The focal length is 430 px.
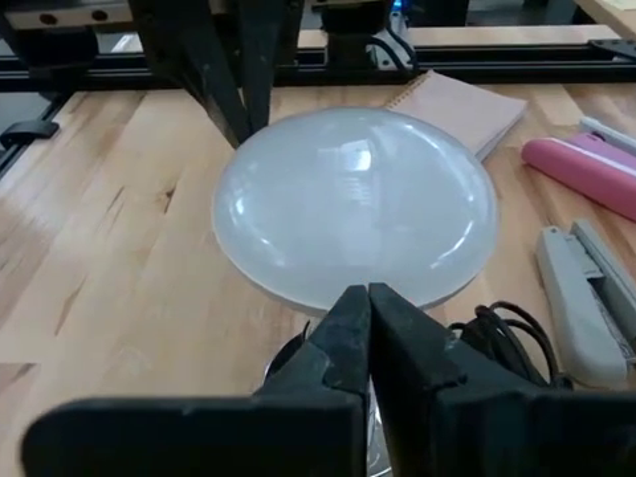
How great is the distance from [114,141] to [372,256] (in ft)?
1.381

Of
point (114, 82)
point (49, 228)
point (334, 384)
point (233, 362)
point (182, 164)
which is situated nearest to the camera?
point (334, 384)

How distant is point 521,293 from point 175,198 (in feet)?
0.978

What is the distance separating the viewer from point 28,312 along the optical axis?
31.2 cm

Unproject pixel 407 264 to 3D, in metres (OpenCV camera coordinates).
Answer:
(0.025, 0.007, 0.120)

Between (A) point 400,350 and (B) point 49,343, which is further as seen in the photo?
(B) point 49,343

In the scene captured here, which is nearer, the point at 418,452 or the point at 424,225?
the point at 418,452

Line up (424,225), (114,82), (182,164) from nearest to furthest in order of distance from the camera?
(424,225) → (182,164) → (114,82)

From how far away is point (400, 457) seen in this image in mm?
79

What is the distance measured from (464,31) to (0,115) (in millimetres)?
627

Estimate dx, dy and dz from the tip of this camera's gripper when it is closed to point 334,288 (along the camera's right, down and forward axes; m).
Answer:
(-0.009, -0.005, 0.008)

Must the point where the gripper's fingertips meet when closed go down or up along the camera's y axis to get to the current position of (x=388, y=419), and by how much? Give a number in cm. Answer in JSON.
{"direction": "down", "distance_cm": 1.7}

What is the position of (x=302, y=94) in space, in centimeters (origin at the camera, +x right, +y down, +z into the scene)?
(-1.8, -17.2, 51.5)

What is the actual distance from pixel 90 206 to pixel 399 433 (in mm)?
385

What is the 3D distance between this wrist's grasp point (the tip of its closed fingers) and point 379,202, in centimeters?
3.7

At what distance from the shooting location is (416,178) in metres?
0.136

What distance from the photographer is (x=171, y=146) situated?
44.8cm

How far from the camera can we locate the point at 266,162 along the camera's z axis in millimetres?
146

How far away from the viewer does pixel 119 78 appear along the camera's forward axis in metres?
0.527

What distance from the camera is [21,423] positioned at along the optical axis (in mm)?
258

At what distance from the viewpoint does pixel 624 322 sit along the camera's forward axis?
26.3 cm

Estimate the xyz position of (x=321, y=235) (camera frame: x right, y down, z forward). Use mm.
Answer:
(1, -1, 126)

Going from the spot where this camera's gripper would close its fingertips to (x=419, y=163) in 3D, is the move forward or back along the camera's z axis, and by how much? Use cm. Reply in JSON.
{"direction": "forward", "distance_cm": 3.1}

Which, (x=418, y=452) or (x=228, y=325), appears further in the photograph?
(x=228, y=325)

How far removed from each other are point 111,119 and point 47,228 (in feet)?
0.559

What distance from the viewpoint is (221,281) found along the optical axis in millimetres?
324

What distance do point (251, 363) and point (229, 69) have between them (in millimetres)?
182
